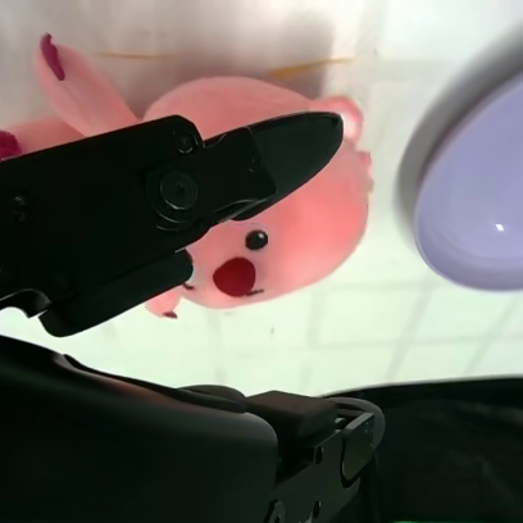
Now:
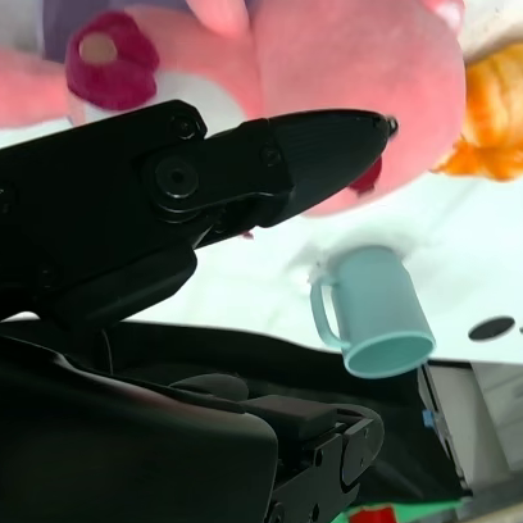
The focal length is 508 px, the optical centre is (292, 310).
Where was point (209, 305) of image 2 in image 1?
[489, 358]
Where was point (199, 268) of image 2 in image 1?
[485, 332]
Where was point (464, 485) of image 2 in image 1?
out of view
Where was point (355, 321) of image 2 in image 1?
out of view
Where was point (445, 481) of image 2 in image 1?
out of view
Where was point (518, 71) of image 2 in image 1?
out of view
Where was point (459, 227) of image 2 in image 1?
out of view
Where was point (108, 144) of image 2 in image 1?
on the gripper
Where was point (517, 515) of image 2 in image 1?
out of view
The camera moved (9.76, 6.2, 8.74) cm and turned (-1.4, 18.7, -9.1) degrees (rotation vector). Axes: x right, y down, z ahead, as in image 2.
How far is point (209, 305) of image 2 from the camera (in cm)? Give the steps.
In image 1: (489, 358)
Lens distortion: small
Corrected for the turn = (489, 358) rotated by (1.4, -18.7, 9.1) degrees = (306, 359)
Shift in x = 306 - 209 = 97 px
Pixels from centre = 306 - 292 = 14 px
Depth = (focal length * move right - pixels from centre * move ahead) / shift = (508 * 9.76 - 14 * 8.74) / 97 = (4958.08 - 122.36) / 97 = 4835.72 / 97 = 49.9 cm
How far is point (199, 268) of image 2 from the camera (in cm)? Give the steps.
In image 1: (485, 332)
Lens distortion: small
Corrected for the turn = (485, 332) rotated by (1.4, -18.7, 9.1) degrees = (307, 334)
Shift in x = 307 - 199 = 108 px
Pixels from centre = 307 - 292 = 15 px
Depth = (focal length * move right - pixels from centre * move ahead) / shift = (508 * 9.76 - 15 * 8.74) / 108 = (4958.08 - 131.1) / 108 = 4826.98 / 108 = 44.7 cm
